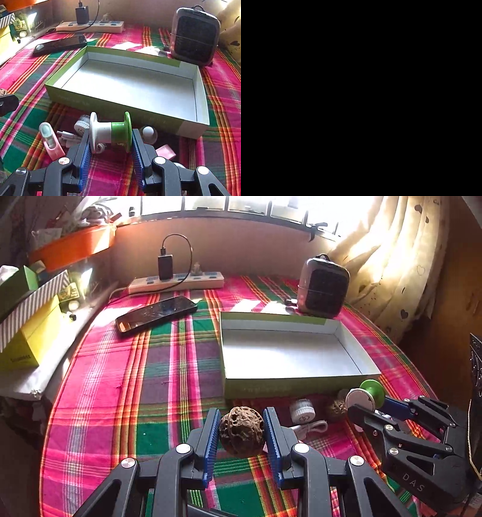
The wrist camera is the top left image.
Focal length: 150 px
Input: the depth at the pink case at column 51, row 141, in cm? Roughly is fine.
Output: 15 cm
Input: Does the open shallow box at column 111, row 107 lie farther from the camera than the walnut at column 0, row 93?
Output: Yes
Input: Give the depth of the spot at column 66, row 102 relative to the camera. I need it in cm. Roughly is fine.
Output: 20 cm
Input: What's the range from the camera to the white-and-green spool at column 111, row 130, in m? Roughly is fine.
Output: 0.11 m
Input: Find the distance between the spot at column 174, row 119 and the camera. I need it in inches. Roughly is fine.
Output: 6 in
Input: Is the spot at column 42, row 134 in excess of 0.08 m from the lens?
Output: Yes
